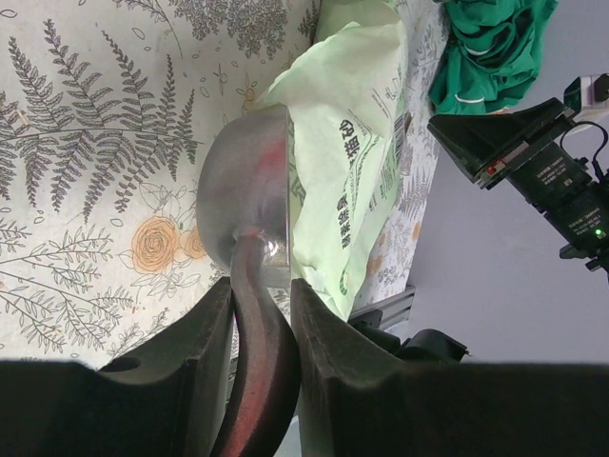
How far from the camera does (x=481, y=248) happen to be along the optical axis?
2.719ft

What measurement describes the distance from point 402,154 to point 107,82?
0.490m

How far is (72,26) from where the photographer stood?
0.190m

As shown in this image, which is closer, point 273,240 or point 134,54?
point 273,240

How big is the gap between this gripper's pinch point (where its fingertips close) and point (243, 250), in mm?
14

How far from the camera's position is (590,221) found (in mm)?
422

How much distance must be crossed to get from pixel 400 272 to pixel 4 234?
67.1cm

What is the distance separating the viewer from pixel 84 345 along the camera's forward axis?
23.7 cm

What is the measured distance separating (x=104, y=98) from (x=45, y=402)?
8.69 inches

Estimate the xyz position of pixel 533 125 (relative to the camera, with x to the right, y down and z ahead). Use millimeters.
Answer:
(232, -105, 435)

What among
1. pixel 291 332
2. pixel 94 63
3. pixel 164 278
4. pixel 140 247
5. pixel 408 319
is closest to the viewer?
pixel 291 332

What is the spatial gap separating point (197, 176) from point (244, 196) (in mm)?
140

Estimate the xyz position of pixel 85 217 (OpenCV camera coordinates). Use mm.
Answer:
(-123, -6, 219)

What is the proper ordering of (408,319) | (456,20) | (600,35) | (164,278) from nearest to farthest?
1. (164,278)
2. (456,20)
3. (600,35)
4. (408,319)

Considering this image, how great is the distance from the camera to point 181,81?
254mm

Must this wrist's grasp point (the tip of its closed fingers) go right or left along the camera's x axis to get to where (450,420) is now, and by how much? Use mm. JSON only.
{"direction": "right", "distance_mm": 26}

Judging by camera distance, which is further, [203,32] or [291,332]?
[203,32]

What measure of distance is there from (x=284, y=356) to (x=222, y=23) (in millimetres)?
244

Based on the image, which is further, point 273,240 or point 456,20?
point 456,20

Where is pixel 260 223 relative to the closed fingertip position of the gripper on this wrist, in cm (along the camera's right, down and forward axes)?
(-0.2, -2.2, 0.7)

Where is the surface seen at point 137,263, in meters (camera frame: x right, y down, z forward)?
(-0.109, 0.023, 0.257)

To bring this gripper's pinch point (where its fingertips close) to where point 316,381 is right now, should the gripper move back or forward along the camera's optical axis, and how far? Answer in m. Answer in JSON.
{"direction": "back", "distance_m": 0.075}

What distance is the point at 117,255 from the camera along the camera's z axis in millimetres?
243

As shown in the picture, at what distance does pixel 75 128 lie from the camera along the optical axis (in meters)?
0.203

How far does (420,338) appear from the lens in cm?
56.0

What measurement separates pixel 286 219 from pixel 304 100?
0.094 meters

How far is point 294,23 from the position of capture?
0.337m
